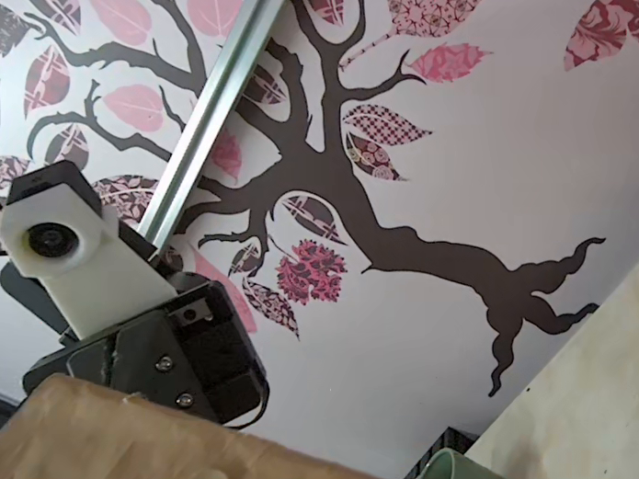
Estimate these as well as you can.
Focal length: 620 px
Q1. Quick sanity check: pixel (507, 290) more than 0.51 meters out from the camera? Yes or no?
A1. yes

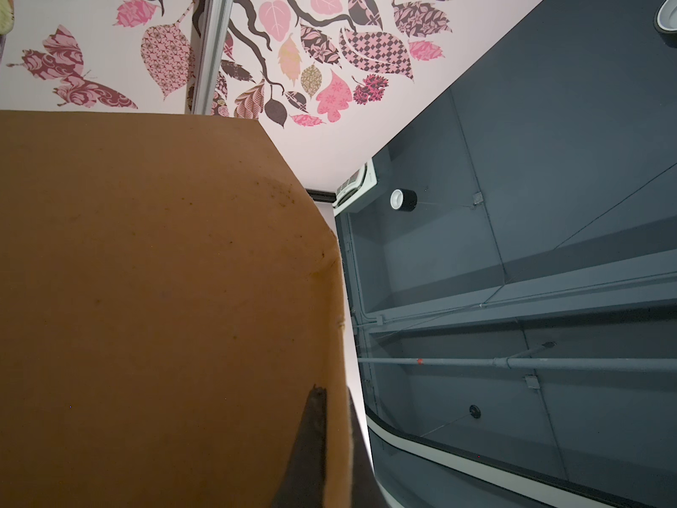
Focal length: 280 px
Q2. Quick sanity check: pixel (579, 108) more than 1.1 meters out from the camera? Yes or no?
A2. yes

